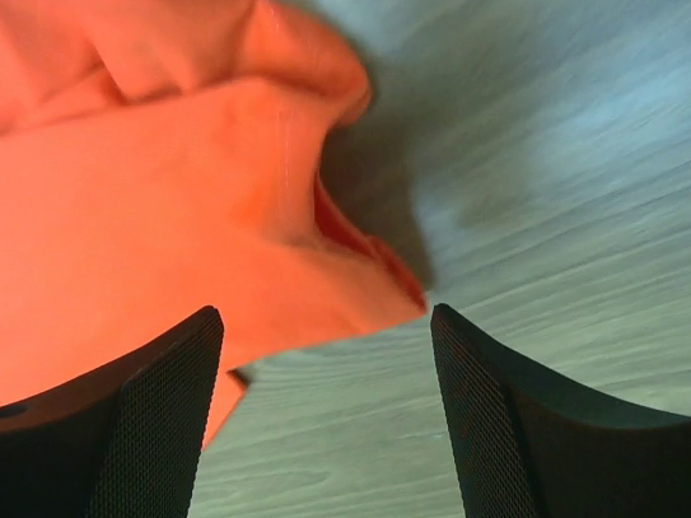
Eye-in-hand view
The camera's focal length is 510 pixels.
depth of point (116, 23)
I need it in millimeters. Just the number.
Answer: 146
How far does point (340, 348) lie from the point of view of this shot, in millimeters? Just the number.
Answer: 216
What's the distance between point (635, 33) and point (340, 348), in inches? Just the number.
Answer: 6.0
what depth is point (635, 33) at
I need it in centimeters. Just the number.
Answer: 13.4
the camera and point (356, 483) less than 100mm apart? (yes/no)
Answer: no
